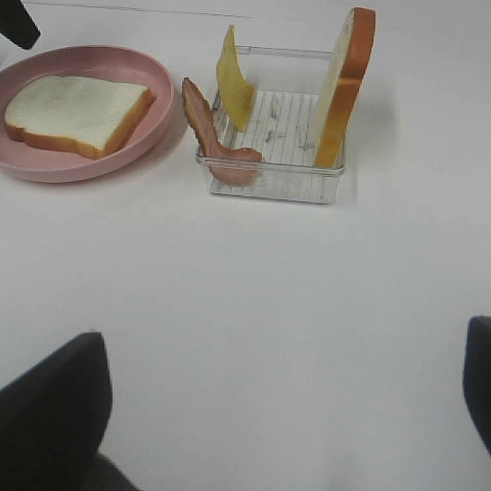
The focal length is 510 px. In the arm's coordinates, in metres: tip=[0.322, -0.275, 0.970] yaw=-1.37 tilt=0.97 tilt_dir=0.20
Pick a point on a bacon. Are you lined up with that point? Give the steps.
Bacon: pixel (198, 113)
Going straight down, the gripper lands: below the picture
Offset right in the picture ≈ -0.062 m
Offset up in the picture ≈ 0.296 m
Picture right, in the arm's axes = (cos(yaw), sin(yaw)) = (cos(-1.37), sin(-1.37)) = (0.199, -0.980)
Picture up, in the arm's axes = (-sin(yaw), cos(yaw)) = (0.980, 0.199)
Move = offset right * picture right + offset up * picture up = -0.062 * (0.199, -0.980) + 0.296 * (0.980, 0.199) = (0.278, 0.120) m
New position = tip + move = (0.322, -0.275) + (0.278, 0.120) = (0.600, -0.155) m
Distance to move = sqrt(0.278^2 + 0.120^2) = 0.303 m
Lined up (within 0.02 m)? 0.303 >= 0.02, so no
